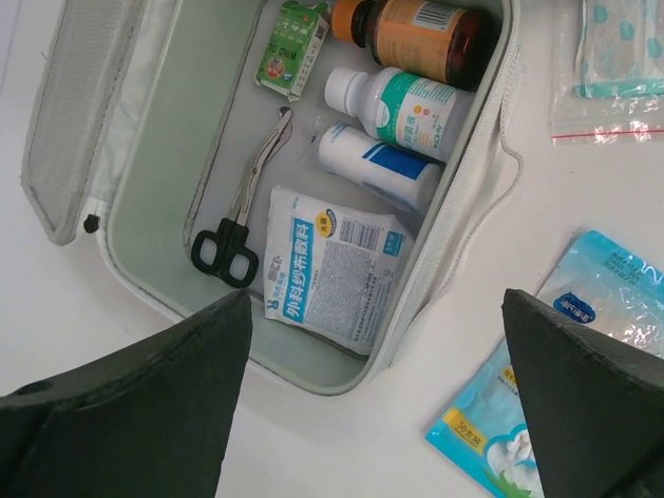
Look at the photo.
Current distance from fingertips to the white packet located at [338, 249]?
17cm from the fingertips.
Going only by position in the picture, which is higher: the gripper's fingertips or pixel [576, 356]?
The gripper's fingertips are higher in the picture.
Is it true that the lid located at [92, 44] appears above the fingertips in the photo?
Yes.
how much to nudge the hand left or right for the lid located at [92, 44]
Something like 22cm to the left.
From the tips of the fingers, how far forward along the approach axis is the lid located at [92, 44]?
About 26cm, forward only.
